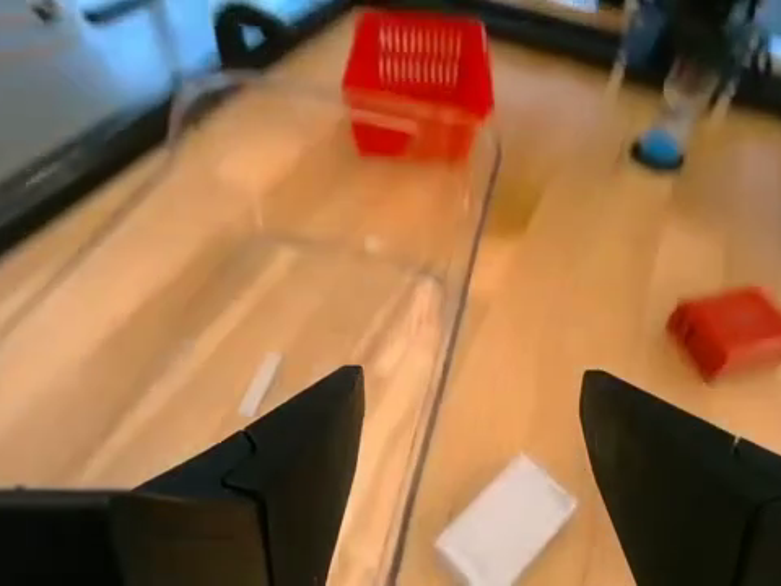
After a horizontal flip of the picture, would the white block at (x=493, y=539) sit further to the left or right than the red plug block at (x=736, y=334)?
1: left
2: right
2: right
To tow the red plug block at (x=736, y=334) farther from the white block at (x=493, y=539), which way should the robot drag it, right or left?
1: right
2: left
1: right
